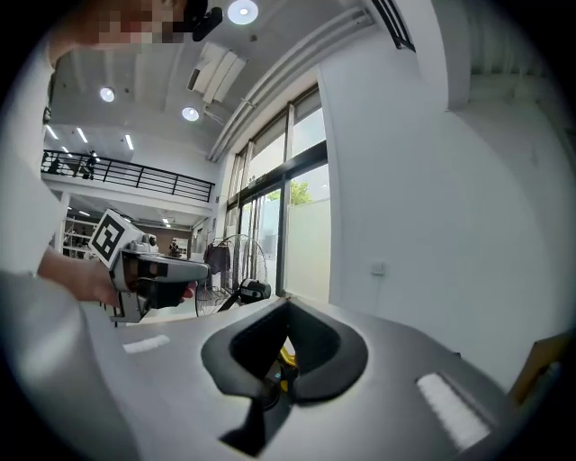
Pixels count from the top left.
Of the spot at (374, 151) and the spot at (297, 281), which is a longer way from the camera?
The spot at (297, 281)
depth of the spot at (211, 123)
363 centimetres
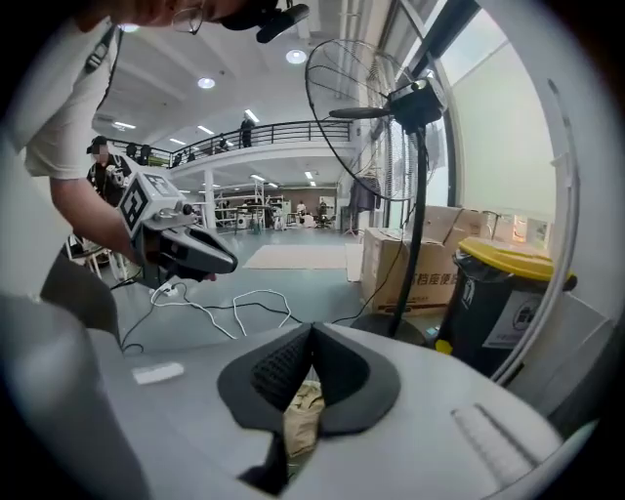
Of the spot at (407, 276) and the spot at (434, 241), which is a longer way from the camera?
The spot at (434, 241)
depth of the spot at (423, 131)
36 centimetres
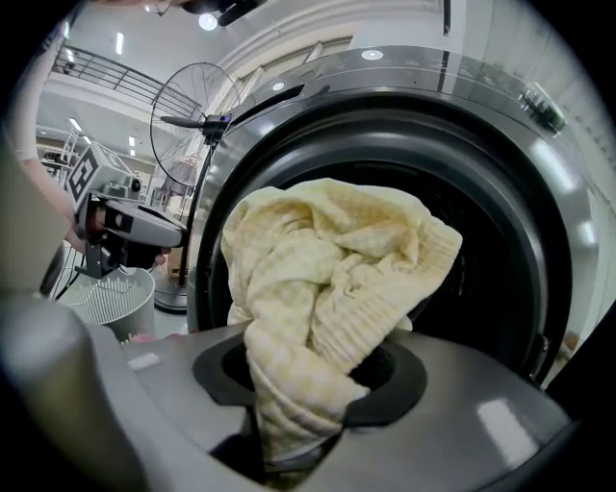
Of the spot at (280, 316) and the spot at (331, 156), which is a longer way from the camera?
The spot at (331, 156)
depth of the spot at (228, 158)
18 centimetres
